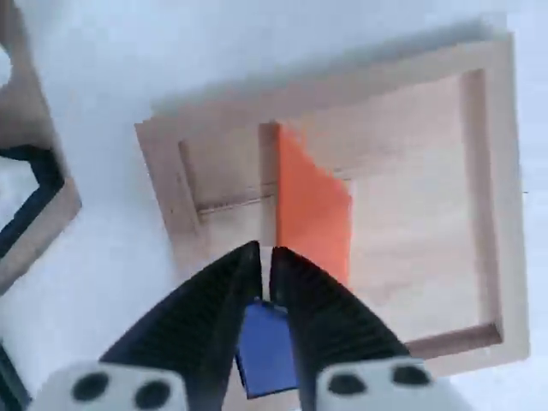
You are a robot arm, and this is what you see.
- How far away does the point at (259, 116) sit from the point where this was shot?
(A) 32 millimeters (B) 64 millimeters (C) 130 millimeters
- (C) 130 millimeters
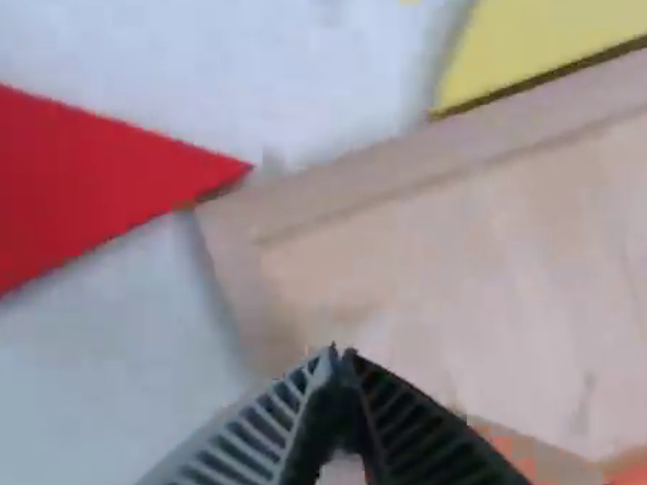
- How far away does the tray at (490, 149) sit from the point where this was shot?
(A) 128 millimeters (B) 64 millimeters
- (A) 128 millimeters
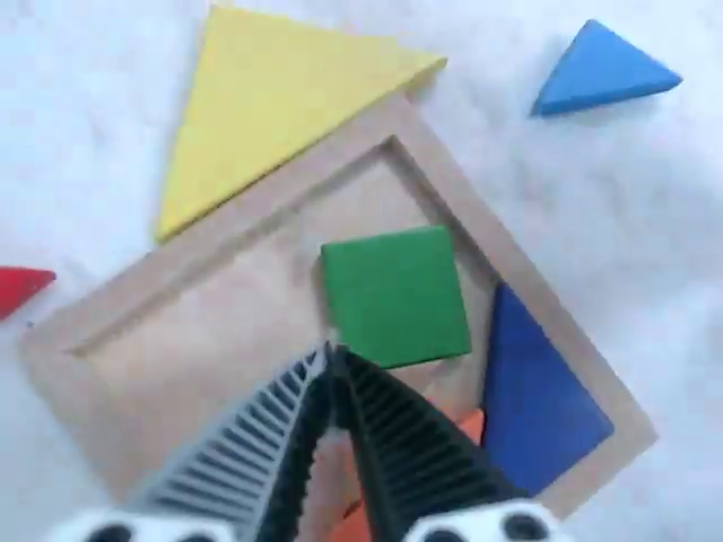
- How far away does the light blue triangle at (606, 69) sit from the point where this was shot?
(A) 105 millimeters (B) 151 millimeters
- (B) 151 millimeters
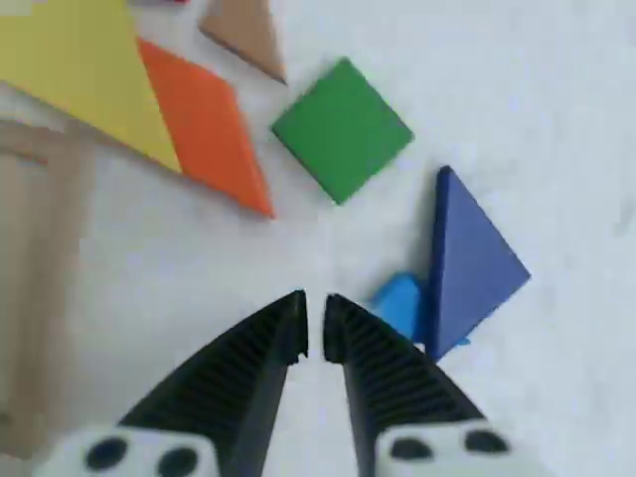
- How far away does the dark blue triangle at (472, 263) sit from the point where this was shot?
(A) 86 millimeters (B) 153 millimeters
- (B) 153 millimeters
